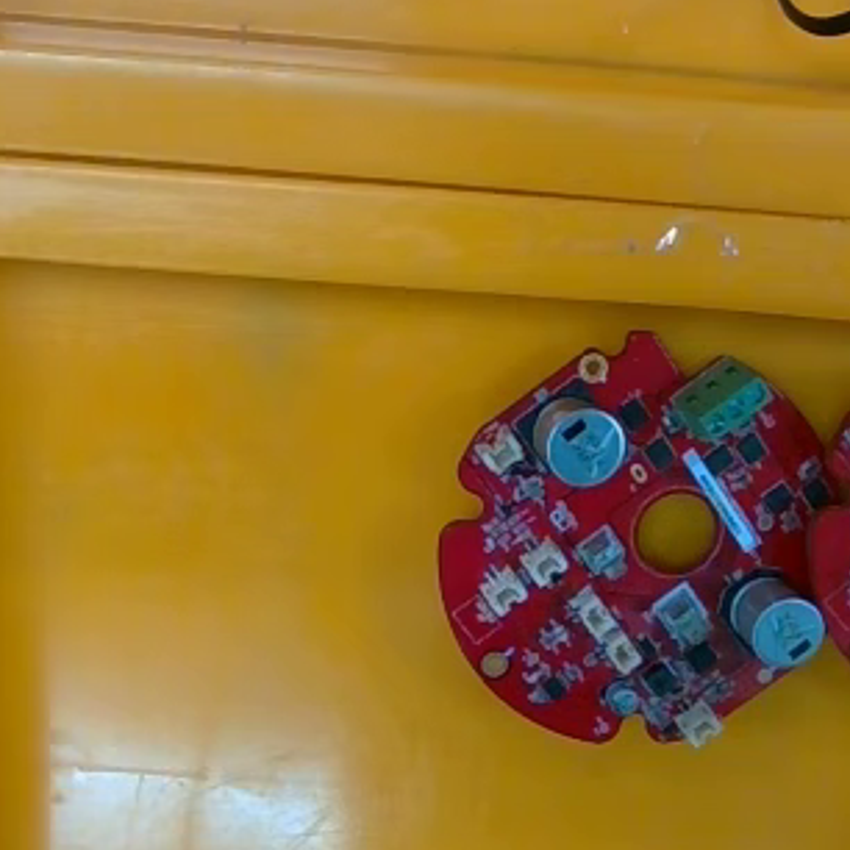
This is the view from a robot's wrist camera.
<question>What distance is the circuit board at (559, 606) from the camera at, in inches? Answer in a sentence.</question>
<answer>The distance between the lens and the circuit board at (559, 606) is 9.6 inches.</answer>
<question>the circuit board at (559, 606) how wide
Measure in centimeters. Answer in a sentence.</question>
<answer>The real width of the circuit board at (559, 606) is roughly 8.0 centimeters.</answer>
